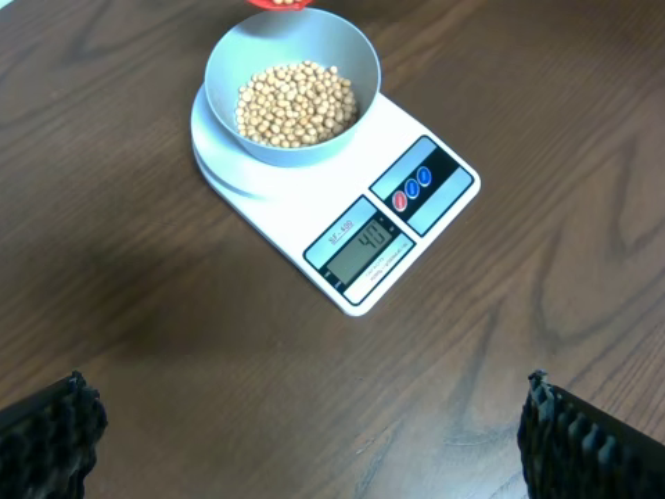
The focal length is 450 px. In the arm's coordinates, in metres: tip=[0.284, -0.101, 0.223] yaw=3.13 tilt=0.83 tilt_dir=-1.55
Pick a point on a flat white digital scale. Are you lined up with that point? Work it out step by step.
Flat white digital scale: at (423, 180)
Where the gripper would land if lowered vertically: (323, 419)
Gap right in the image: about 0.078 m
Gap up in the image: about 0.174 m
Image right, in the arm's axes = (cos(yaw), sin(yaw)) = (cos(3.13), sin(3.13)) = (-1.000, 0.012)
Image up, in the arm's axes = (-sin(yaw), cos(yaw)) = (-0.012, -1.000)
Move = gap right * image right + gap up * image up = 0.078 * (-1.000, 0.012) + 0.174 * (-0.012, -1.000) = (-0.080, -0.173) m
Goal = tip + move = (0.284, -0.101) + (-0.080, -0.173) = (0.204, -0.274) m
Distance to move = sqrt((-0.080)^2 + (-0.173)^2) = 0.191 m
Lined up (within 0.02 m)? 0.191 >= 0.02, so no
